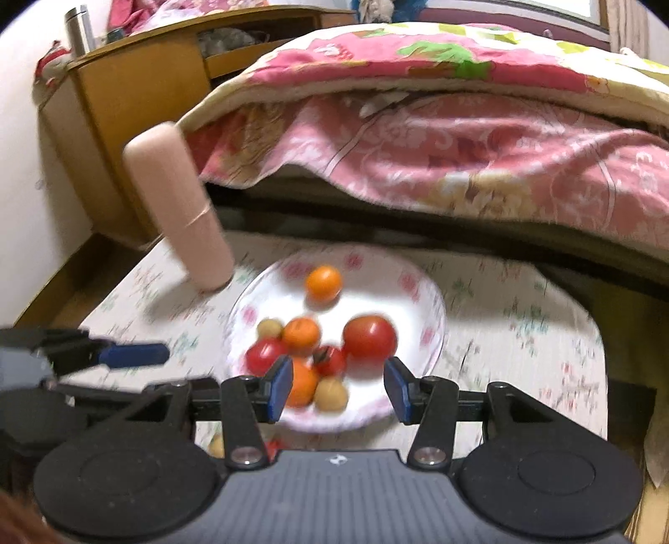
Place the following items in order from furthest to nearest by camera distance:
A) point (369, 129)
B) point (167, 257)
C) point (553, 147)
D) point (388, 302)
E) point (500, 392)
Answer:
point (167, 257) > point (388, 302) > point (369, 129) > point (553, 147) > point (500, 392)

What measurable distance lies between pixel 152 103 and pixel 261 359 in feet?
2.31

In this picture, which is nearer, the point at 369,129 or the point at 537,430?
the point at 537,430

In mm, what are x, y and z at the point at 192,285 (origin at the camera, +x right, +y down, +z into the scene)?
(-181, -6, 355)

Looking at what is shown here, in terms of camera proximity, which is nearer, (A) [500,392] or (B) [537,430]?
(B) [537,430]

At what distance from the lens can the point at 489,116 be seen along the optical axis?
0.658 feet

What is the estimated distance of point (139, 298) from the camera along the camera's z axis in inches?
13.75

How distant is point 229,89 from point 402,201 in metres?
0.21

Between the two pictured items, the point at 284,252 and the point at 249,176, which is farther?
the point at 284,252

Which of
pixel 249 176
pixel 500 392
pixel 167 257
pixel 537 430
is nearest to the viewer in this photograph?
pixel 537 430

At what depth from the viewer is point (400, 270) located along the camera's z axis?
27.8 cm

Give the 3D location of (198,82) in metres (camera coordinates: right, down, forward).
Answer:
(-0.374, -0.554, 0.629)

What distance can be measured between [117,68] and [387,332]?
0.76 meters

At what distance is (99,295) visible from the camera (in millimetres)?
788

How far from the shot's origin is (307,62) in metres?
0.24

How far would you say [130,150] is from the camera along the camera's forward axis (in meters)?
0.21

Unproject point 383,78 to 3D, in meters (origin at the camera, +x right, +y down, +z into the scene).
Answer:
(0.036, -0.171, 0.208)

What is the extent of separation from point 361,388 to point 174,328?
0.716 ft

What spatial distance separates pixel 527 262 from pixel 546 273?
0.02 m

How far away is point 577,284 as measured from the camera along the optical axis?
22.4 centimetres

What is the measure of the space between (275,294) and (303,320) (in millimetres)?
57

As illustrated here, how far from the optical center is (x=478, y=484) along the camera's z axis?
1.78 inches

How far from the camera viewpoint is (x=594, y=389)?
7.30 inches
